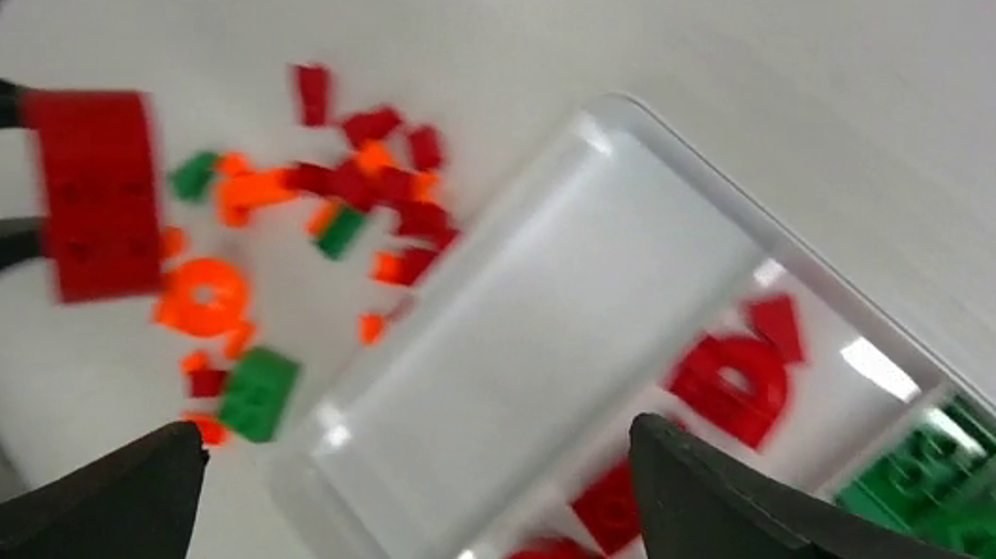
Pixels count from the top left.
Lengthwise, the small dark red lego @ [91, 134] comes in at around 5.6 centimeters.
